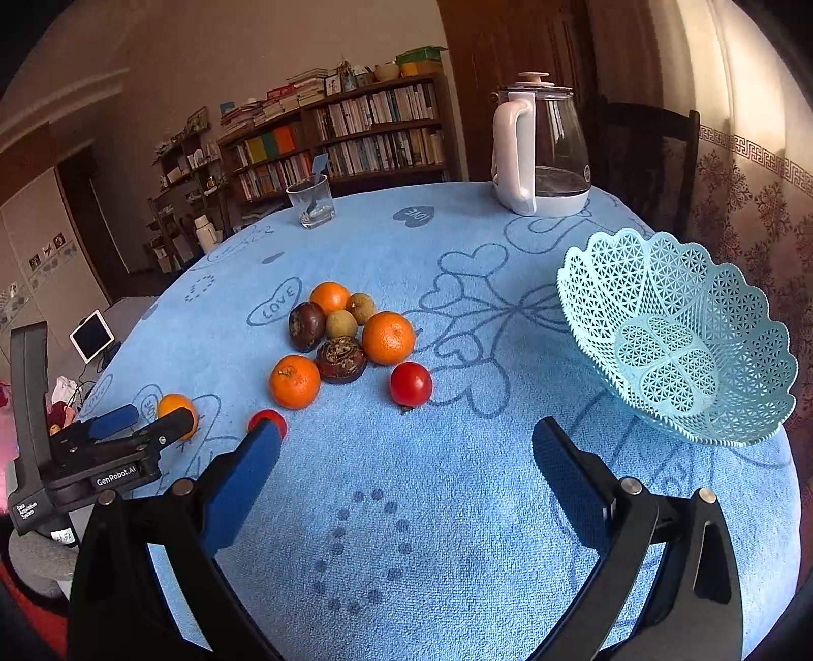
Query: Between the red fruit at column 410, row 380 and the white handle at column 514, row 118, which is further from where the shot was taken?
Result: white handle
Query: Can you estimate how wide the red fruit at column 410, row 380 actually is? [metres] No need to be exact.
Result: 0.03
